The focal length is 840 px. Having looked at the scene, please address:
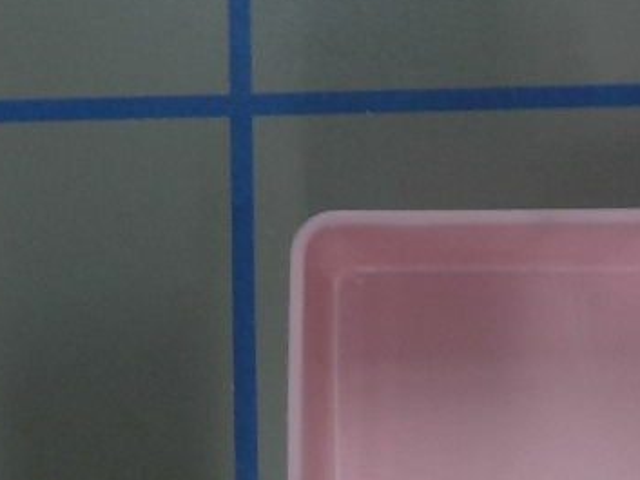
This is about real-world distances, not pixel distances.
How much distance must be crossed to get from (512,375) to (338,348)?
0.251 ft

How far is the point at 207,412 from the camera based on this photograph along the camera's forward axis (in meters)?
0.37

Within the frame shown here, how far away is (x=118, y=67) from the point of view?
0.39m

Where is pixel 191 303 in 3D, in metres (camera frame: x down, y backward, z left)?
(0.028, -0.372, 0.057)

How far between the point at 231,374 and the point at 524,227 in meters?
0.15

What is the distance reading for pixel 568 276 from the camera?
1.186 feet

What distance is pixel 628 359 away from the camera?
1.172 ft

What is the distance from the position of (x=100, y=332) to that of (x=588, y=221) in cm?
21.6

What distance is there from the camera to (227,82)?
382 mm

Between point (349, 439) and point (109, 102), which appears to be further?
point (109, 102)

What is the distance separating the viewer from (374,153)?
0.38 m

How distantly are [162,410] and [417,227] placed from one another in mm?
157

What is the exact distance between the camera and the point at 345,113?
1.240ft

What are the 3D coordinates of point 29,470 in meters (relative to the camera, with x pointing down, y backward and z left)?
(0.101, -0.367, 0.126)

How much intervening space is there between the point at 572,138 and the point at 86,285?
8.88 inches

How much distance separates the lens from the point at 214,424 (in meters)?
0.36

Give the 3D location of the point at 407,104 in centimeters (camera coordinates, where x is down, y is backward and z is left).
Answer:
(-6.1, -37.7, -3.9)

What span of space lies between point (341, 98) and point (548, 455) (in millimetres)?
181

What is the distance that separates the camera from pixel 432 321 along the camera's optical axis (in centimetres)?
36.3

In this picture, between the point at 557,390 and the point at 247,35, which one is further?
the point at 247,35
